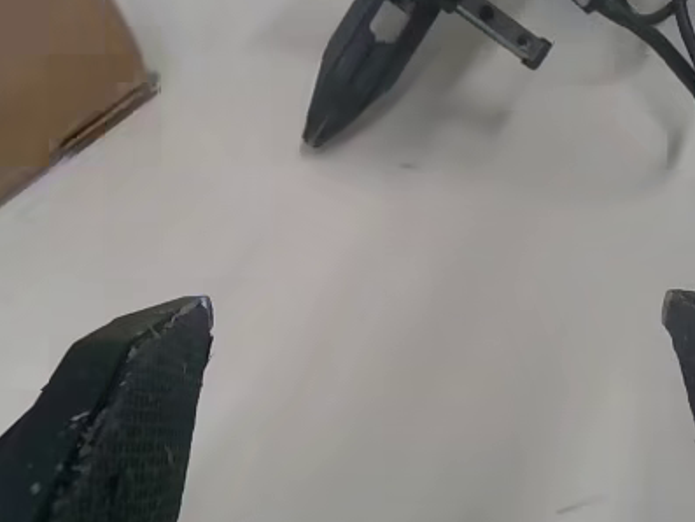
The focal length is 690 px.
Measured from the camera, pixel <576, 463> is 229 mm away.
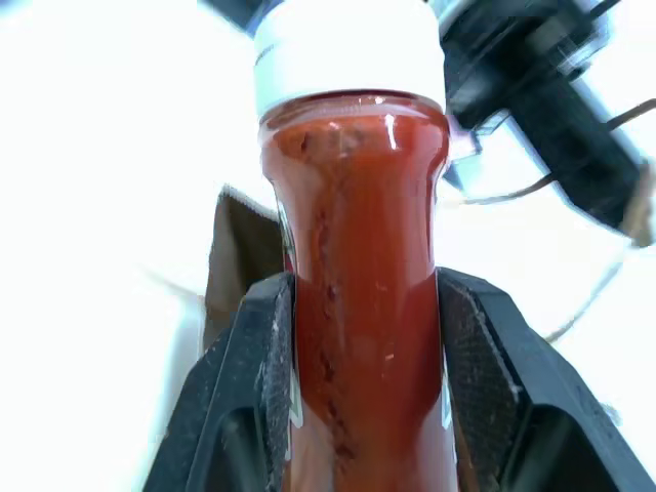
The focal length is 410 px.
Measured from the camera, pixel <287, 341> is 84 mm away.
